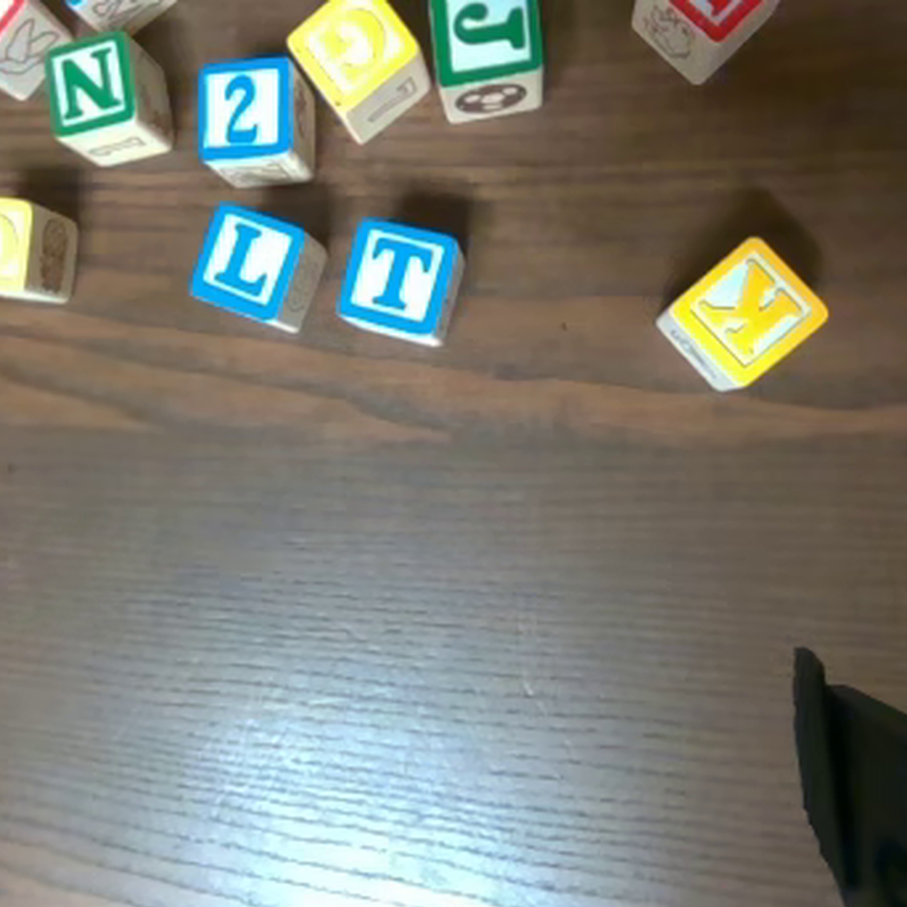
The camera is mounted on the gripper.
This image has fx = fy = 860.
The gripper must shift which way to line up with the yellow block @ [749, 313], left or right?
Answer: Right
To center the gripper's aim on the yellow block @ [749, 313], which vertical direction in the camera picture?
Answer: Up
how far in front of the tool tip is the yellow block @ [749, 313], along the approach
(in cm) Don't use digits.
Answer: Sixteen centimetres
